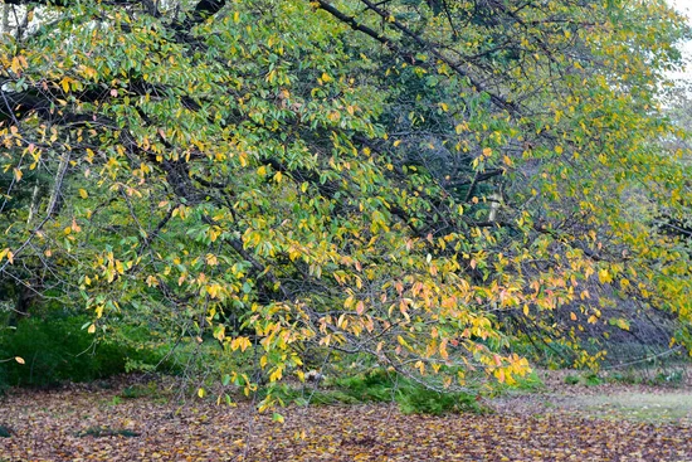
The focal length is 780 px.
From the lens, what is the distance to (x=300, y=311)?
4.64 metres

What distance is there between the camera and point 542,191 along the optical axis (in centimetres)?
748

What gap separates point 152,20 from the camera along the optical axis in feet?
19.5

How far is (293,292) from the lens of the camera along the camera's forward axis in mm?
5849

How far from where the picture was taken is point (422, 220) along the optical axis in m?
6.78

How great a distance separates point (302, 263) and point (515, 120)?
252cm

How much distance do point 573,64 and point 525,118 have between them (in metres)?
1.18

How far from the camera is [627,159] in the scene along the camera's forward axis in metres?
7.22

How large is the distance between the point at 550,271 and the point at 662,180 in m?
2.58

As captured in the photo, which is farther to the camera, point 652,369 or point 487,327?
point 652,369

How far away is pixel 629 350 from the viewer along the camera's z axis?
1814 centimetres

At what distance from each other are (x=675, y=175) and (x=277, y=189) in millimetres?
3772

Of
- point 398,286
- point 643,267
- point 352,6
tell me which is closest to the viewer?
point 398,286

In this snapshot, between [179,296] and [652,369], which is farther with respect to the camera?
[652,369]

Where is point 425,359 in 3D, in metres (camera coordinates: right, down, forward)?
(0.46, 0.75, 4.54)

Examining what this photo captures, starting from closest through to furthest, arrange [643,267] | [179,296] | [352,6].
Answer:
1. [179,296]
2. [643,267]
3. [352,6]

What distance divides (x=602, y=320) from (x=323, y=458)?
6523 millimetres

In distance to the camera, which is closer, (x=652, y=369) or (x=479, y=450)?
(x=479, y=450)

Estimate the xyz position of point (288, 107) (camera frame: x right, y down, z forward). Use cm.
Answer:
(-44, -96, 606)

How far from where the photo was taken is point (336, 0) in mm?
9464

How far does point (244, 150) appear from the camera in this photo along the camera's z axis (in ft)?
18.0

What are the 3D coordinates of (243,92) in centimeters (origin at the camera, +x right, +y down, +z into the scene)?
(-83, -113, 635)

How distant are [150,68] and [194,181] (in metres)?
1.04
